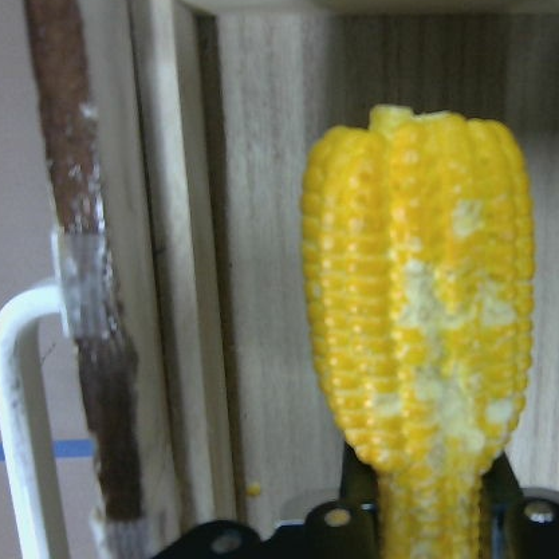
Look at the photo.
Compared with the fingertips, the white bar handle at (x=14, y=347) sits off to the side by 102 millimetres left.
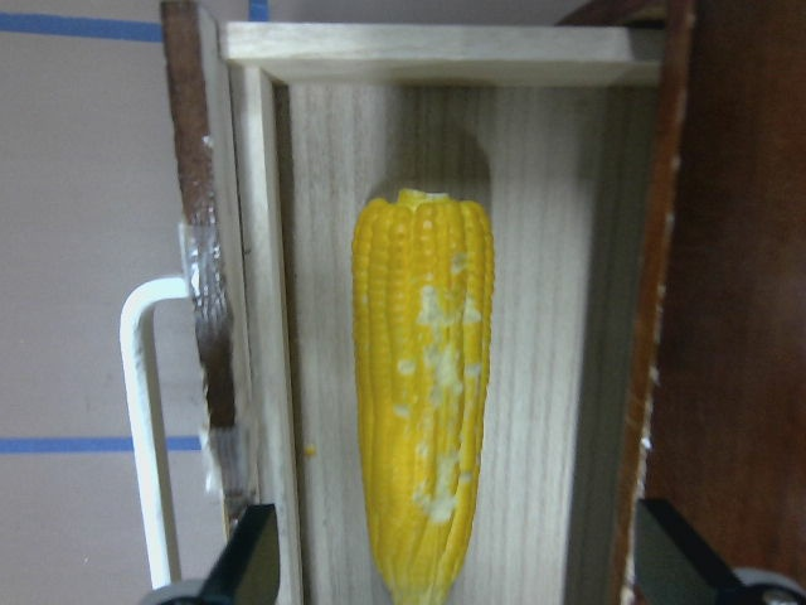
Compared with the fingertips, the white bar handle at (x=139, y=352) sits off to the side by 105 millimetres left.
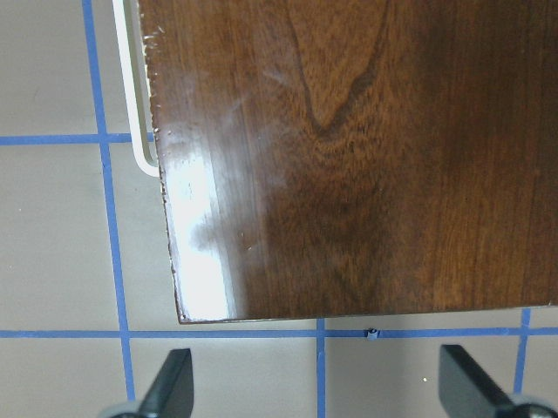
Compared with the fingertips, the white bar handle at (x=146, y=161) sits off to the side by 113 millimetres left.
